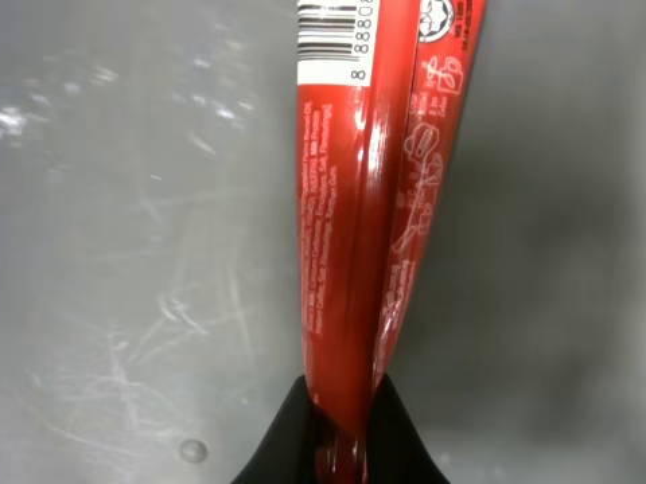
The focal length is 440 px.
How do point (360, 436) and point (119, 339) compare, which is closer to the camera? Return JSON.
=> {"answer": "point (360, 436)"}
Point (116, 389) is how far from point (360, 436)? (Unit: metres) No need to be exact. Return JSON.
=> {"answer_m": 0.06}
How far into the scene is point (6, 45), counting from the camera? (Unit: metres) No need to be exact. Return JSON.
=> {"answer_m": 0.09}
